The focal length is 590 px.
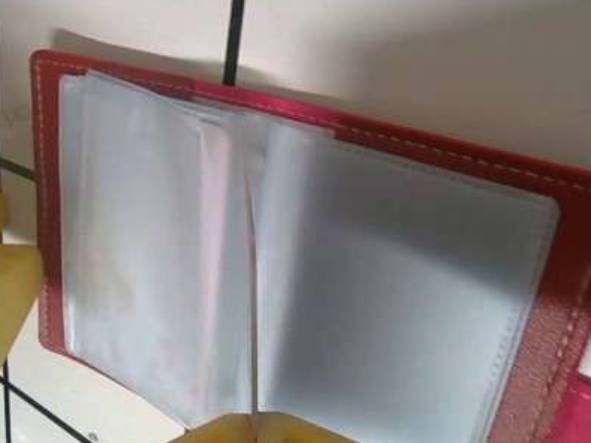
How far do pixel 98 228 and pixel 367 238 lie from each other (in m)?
0.085

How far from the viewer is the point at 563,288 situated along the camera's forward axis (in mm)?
116

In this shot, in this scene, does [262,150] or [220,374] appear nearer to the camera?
[262,150]

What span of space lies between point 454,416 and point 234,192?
72mm

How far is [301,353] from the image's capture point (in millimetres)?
149

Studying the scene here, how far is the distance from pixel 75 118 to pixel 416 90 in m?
0.099

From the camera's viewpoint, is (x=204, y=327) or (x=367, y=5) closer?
(x=367, y=5)

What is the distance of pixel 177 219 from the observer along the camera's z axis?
0.156 m

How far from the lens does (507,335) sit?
0.123m

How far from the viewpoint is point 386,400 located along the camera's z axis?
0.141 m

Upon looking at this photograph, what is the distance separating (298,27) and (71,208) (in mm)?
91

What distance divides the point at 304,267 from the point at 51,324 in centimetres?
10.8

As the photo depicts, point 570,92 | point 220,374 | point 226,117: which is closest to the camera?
point 570,92

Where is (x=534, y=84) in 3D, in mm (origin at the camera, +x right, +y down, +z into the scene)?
(44, -25, 113)

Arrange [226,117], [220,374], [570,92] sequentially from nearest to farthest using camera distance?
[570,92] → [226,117] → [220,374]

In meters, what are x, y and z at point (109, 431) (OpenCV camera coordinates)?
(-0.068, 0.078, 0.211)

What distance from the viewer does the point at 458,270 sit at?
12.5 cm

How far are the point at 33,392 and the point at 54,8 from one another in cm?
15.1

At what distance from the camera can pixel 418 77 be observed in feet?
0.406

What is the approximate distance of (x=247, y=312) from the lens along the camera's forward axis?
0.504 feet

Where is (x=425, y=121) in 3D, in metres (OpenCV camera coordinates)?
(0.027, -0.021, 0.125)

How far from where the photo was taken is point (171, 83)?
0.151m
